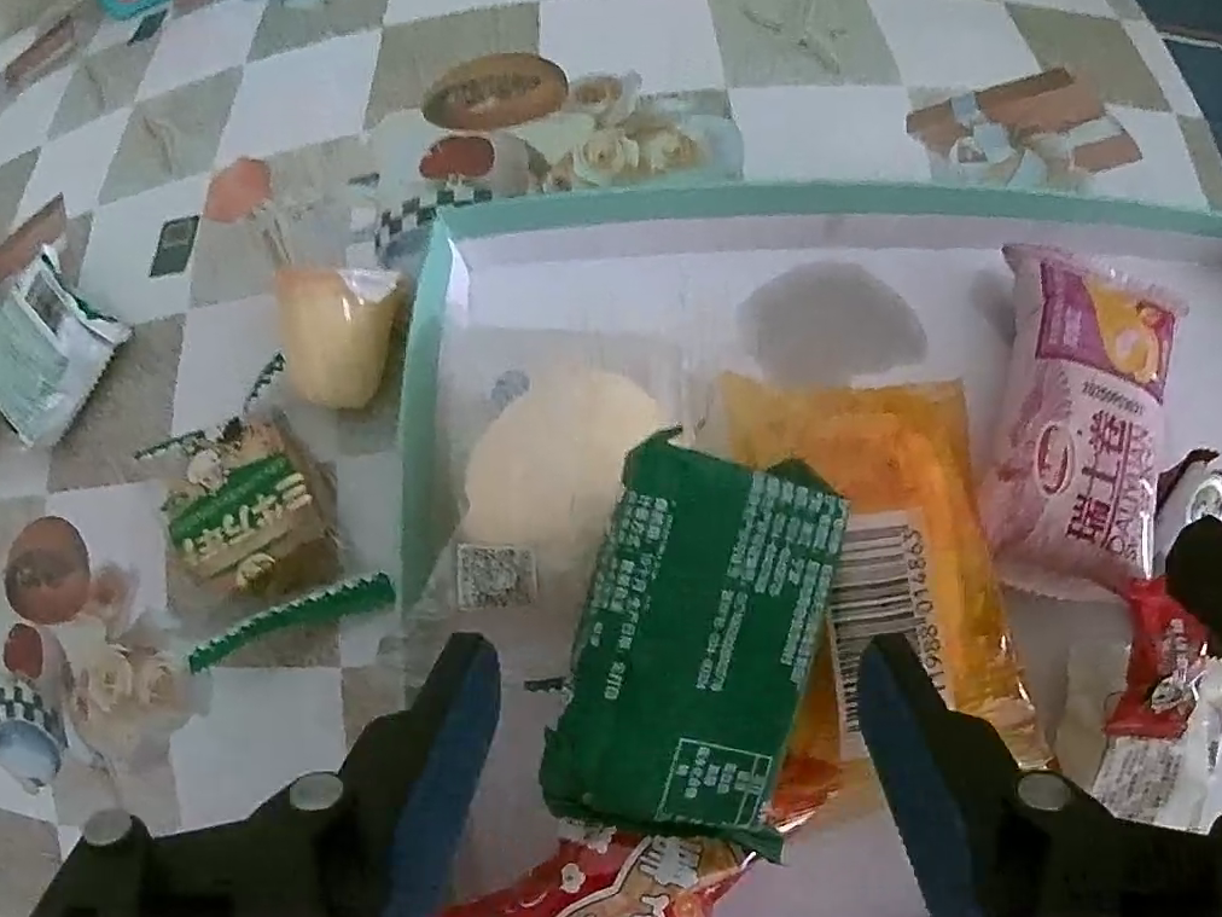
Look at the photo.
After rotating the image 180 degrees, would the orange-and-cream packet near (894, 448) be shown lower than the dark green snack packet near (699, 628)?
yes
If the dark green snack packet near (699, 628) and the orange-and-cream packet near (894, 448) swapped places, on which side of the orange-and-cream packet near (894, 448) would the dark green snack packet near (699, 628) then be in the image, right or left?
right
If the dark green snack packet near (699, 628) had been mistakenly moved to exactly where the orange-and-cream packet near (894, 448) is, which way would it need to go back in the image, right or left?
left
